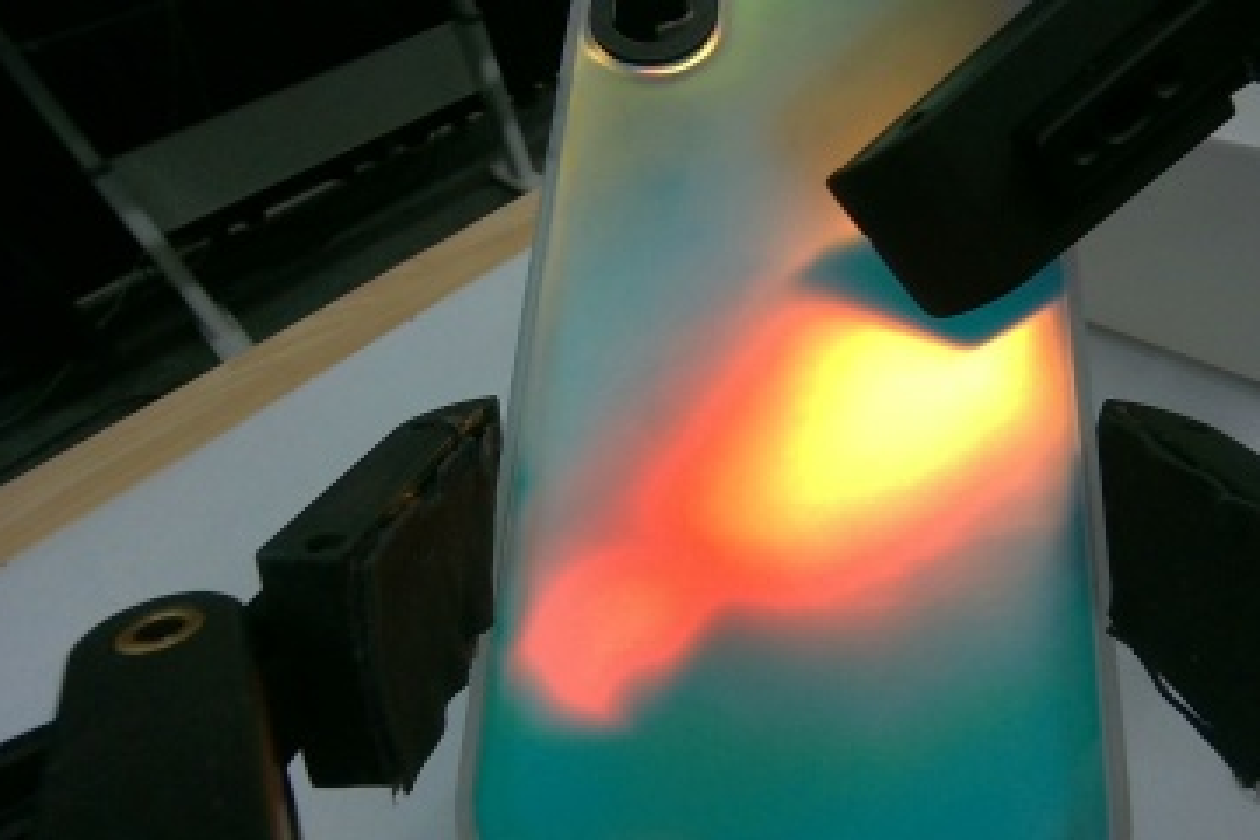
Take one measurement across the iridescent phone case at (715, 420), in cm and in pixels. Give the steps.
Actual size ≈ 6.2 cm
Opposite edges: (512, 420), (1079, 420)
Size in pixels = 1079 − 512 = 567 px
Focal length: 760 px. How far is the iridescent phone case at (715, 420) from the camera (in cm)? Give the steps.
Distance = focal length × actual size / size in pixels = 760 × 6.2 / 567 = 8.3 cm
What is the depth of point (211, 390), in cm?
41.6
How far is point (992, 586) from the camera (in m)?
0.08
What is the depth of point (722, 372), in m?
0.08
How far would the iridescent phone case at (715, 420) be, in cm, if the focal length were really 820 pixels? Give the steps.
Distance = focal length × actual size / size in pixels = 820 × 6.2 / 567 = 9.0 cm
